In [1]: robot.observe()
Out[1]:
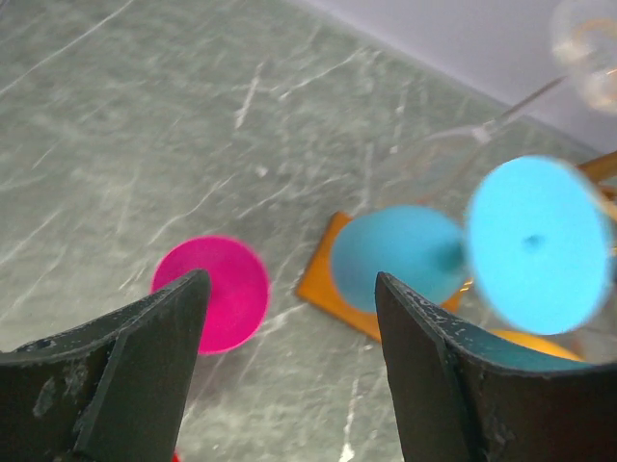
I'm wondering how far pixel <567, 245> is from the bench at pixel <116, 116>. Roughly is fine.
It comes to 448 millimeters.

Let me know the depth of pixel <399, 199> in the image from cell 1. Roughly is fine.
I'd estimate 543 millimeters.

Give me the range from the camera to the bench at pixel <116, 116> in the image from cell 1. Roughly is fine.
About 429 millimeters from the camera.

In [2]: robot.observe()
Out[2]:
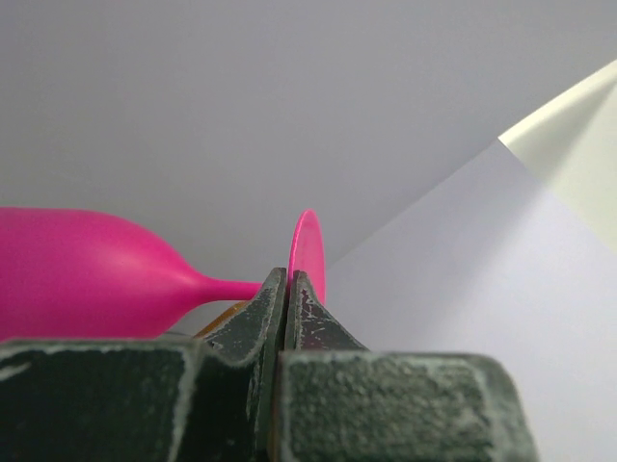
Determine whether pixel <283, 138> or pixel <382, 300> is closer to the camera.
Closer: pixel <283, 138>

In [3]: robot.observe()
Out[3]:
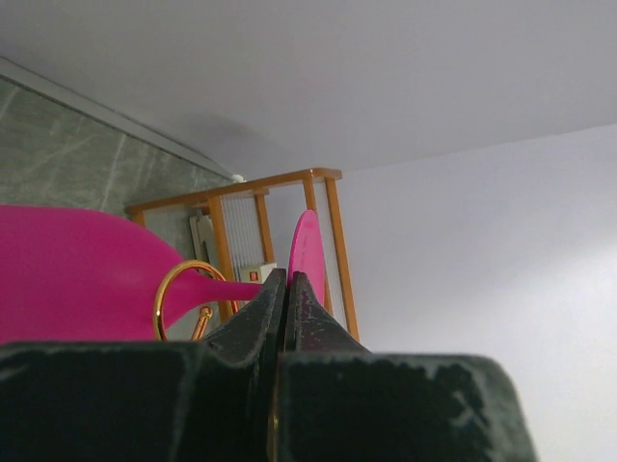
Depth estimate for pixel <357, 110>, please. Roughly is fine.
I'd estimate 584 millimeters.

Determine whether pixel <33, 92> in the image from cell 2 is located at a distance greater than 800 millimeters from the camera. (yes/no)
no

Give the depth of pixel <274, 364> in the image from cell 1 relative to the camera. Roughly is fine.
About 429 millimeters.

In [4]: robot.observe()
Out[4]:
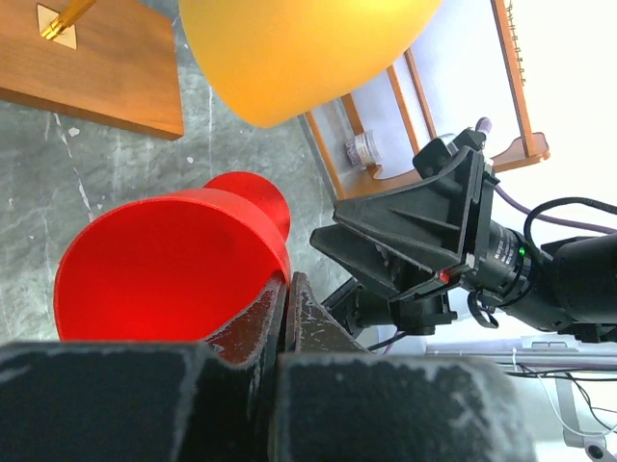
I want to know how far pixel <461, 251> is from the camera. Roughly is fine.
Its depth is about 233 millimeters.

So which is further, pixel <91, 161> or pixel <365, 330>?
The farther one is pixel <365, 330>.

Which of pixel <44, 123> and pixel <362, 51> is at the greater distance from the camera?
Pixel <44, 123> is the farther one.

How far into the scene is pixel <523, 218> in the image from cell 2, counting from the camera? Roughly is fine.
I'd say 810 millimeters.

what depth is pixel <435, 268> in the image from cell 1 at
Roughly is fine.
216 millimeters.

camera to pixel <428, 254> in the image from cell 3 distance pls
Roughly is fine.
Somewhere near 746 millimeters.

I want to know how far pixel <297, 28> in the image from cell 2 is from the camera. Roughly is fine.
I'd estimate 436 millimeters.

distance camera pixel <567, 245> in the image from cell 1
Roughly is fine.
Maybe 162 millimeters.

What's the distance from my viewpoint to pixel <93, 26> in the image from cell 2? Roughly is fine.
I'd estimate 346 millimeters.

